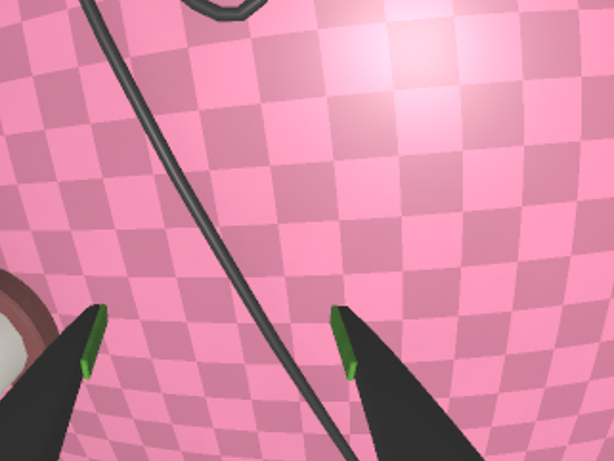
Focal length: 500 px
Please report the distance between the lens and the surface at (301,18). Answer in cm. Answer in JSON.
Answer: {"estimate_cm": 19.7}
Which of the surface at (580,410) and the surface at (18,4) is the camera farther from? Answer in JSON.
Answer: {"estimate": "surface at (580,410)"}
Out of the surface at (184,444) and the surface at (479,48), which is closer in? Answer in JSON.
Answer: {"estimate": "surface at (479,48)"}
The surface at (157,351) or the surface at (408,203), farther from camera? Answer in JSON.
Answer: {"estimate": "surface at (157,351)"}
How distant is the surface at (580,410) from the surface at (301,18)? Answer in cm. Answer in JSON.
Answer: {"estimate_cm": 27.9}
